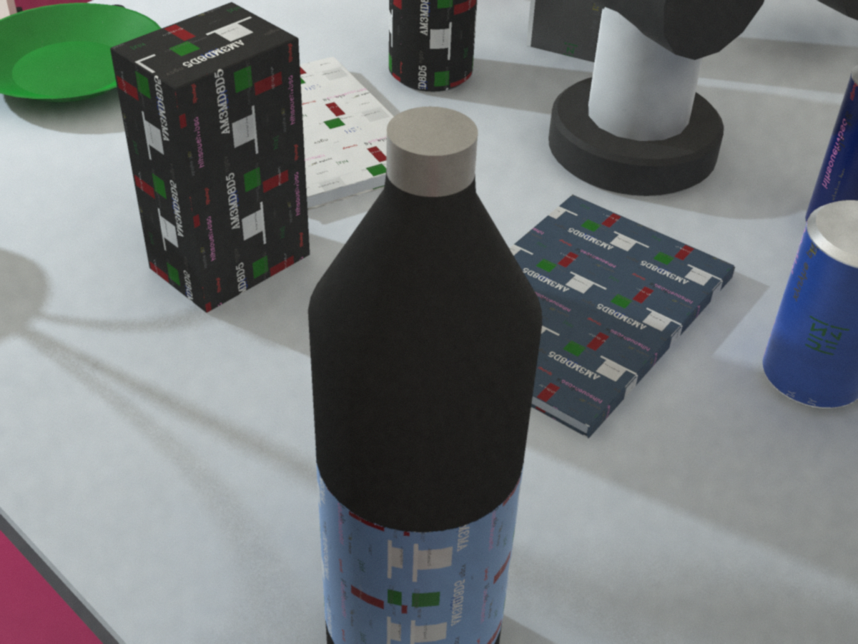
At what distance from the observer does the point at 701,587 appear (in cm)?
60.0

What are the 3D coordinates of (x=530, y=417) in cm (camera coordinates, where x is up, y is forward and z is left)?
(-6.0, 69.1, -6.4)

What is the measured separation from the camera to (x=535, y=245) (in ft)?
2.64

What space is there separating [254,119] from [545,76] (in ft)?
1.30

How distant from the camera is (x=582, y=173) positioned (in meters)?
0.88

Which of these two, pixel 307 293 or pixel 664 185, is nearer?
pixel 307 293

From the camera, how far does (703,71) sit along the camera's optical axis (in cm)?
102.8

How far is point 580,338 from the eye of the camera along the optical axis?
73.1cm

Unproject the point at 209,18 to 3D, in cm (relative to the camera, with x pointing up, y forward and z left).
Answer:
(19.5, 70.3, 14.1)

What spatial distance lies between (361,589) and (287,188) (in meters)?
0.36

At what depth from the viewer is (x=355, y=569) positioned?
461 mm

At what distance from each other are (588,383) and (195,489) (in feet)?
0.83

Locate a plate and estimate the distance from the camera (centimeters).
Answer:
[65,49], 101.3 centimeters

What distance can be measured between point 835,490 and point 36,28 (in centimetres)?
80.3

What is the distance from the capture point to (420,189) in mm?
357

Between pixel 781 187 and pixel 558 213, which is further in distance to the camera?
pixel 781 187

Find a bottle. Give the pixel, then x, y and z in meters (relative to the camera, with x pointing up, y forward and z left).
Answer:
(421, 400), at (-0.027, 0.381, 0.003)

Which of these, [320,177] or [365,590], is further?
[320,177]

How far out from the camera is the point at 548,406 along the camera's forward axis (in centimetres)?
69.0
